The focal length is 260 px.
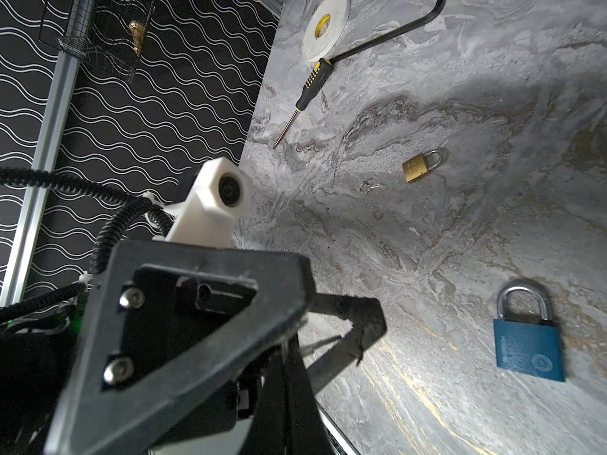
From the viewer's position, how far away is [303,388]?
75 millimetres

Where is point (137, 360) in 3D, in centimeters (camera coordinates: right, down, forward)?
(-5.5, 4.1, 8.1)

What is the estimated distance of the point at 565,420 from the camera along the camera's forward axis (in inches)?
7.67

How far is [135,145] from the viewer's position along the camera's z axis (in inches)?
22.77

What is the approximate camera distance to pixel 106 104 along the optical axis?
0.53 meters

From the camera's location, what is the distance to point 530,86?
242 mm

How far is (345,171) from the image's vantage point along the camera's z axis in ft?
1.28

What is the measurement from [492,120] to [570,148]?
0.06m

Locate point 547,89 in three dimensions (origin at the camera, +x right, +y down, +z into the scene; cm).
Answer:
(21.0, -11.2, 23.2)

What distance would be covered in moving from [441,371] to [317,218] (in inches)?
9.50

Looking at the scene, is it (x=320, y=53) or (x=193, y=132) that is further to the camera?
(x=193, y=132)

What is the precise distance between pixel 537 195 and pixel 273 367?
0.846 ft

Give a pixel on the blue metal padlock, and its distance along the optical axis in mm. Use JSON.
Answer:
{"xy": [527, 349], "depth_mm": 204}

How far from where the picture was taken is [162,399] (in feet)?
0.22

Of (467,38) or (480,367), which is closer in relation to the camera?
(480,367)

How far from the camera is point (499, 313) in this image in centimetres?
22.4

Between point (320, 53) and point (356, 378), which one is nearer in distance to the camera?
point (356, 378)

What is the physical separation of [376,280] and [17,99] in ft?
2.32
